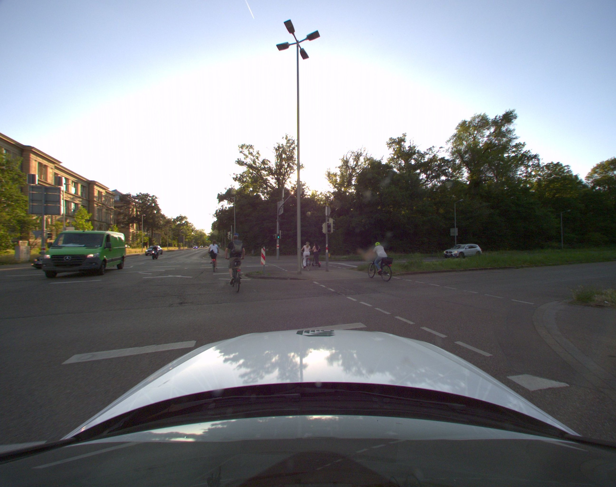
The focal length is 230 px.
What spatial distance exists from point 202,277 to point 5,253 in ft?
97.6

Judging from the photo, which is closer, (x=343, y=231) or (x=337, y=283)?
(x=337, y=283)

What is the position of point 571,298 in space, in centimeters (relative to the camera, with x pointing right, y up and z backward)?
(704, -150, -625)

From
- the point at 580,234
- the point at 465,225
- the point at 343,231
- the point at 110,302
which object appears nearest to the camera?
the point at 110,302

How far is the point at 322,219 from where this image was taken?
34305 mm

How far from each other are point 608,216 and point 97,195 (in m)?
123

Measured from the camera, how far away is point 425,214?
3367 cm

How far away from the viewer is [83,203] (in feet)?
166

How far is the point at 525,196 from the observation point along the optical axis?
4444cm

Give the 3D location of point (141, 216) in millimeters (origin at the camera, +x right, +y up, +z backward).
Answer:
(-53573, 7999, -72543)

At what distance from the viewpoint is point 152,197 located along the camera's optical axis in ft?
245

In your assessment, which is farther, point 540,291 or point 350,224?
point 350,224

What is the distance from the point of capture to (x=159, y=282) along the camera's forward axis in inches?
365

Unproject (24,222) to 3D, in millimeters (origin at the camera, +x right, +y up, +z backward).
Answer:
(-30613, 2094, -24549)

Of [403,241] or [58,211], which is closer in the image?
[58,211]

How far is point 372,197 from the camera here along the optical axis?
28.2 m

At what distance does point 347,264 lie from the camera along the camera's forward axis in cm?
1798

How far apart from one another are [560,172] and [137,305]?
76379 millimetres

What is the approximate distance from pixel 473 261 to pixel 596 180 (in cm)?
8409

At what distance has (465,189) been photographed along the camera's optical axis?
44.6 m

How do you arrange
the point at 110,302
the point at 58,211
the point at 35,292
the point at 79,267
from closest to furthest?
the point at 110,302
the point at 35,292
the point at 79,267
the point at 58,211

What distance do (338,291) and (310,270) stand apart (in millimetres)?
6159

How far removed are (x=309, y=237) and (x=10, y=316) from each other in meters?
28.1
